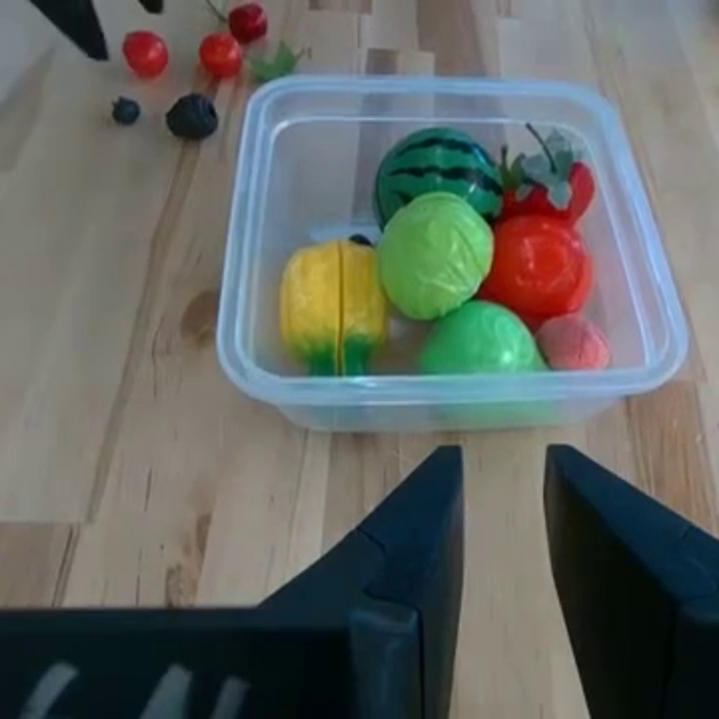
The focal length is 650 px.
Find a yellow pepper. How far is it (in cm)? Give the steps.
Location: (330, 290)
Edge pixels: (280, 307), (386, 307)
Size in pixels = 386 - 280 = 106 px
Real size ~ 4.4 cm
Distance = focal length * real size / size in pixels = 650 * 4.4 / 106 = 27.0 cm
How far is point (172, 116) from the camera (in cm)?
36.5
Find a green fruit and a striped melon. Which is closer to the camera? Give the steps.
Green fruit: at (436, 236), depth ~ 25.6 cm
Striped melon: at (436, 160), depth ~ 29.5 cm
Comparison: 25.6 < 29.5
Closer to the camera: green fruit
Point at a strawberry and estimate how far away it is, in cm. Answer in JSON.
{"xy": [548, 178], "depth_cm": 30.5}
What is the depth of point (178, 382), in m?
0.290
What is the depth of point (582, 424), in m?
0.300
